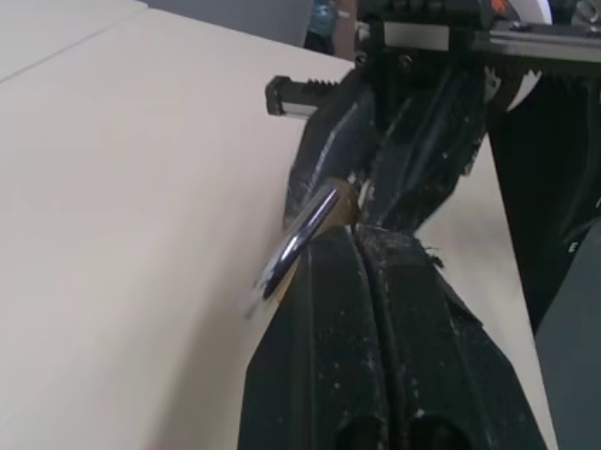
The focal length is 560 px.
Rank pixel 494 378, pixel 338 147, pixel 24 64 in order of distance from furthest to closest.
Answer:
1. pixel 24 64
2. pixel 338 147
3. pixel 494 378

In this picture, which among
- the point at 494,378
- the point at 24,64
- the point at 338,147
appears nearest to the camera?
the point at 494,378

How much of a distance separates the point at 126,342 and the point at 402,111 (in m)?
0.168

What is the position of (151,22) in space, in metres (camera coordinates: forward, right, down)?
(0.580, -0.157, -0.214)

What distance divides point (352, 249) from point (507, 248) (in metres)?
0.321

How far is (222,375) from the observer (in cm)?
24.8

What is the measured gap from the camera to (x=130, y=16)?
574 mm

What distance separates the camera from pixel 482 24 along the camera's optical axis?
147 millimetres

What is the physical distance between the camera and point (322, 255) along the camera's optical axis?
0.264 feet

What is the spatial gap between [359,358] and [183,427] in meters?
0.180

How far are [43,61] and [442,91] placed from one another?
39.7 centimetres

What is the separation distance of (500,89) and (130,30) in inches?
18.22

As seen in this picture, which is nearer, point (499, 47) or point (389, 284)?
point (389, 284)

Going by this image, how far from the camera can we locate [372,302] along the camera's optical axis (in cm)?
7.2

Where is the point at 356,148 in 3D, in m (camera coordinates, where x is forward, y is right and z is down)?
(0.138, 0.014, -0.019)

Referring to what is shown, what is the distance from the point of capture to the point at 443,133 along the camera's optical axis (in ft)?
0.454

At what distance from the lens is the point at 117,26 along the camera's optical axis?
543 mm

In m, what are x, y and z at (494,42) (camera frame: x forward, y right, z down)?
(0.150, 0.053, -0.050)

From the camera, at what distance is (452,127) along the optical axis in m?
0.142

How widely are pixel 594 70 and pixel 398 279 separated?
0.342 ft

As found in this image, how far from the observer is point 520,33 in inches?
5.82

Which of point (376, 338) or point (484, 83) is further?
point (484, 83)

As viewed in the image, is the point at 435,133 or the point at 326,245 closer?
the point at 326,245
